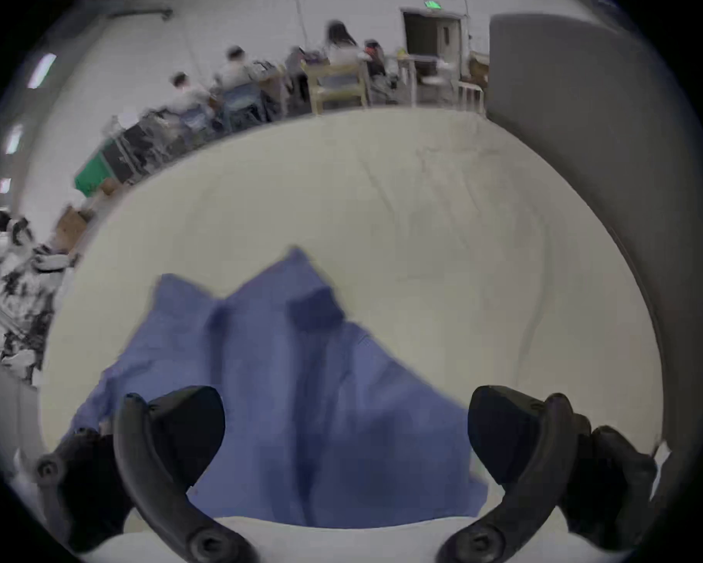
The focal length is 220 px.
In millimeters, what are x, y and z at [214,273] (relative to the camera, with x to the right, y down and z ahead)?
(-212, -14, 298)

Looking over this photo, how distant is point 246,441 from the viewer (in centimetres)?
16.3

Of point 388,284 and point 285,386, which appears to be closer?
point 285,386

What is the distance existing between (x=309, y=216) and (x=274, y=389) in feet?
0.861

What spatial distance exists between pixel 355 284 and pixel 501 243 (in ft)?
0.745

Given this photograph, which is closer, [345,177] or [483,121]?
[345,177]

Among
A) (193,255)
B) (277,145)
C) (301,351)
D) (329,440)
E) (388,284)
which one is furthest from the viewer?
(277,145)

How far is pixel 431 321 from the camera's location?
0.224 m

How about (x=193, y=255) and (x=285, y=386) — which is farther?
(x=193, y=255)

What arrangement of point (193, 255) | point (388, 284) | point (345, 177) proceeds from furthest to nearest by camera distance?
point (345, 177) > point (193, 255) > point (388, 284)

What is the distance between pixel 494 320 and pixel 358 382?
0.166m

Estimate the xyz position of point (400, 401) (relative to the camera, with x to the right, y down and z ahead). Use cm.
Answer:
(4.4, 10.6, 17.3)

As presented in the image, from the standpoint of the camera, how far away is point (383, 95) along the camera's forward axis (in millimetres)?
2607

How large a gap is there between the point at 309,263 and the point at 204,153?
964mm

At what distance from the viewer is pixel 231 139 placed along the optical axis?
0.772 metres

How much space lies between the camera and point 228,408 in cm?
18.1

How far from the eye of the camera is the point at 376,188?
1.213 feet

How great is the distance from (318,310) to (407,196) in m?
0.248

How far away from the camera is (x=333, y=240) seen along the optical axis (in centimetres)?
30.4

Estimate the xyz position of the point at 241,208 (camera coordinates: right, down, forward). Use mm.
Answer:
(-217, -145, 387)

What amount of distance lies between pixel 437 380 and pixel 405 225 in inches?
8.45

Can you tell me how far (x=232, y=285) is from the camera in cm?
28.0

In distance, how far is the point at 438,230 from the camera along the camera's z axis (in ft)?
0.974
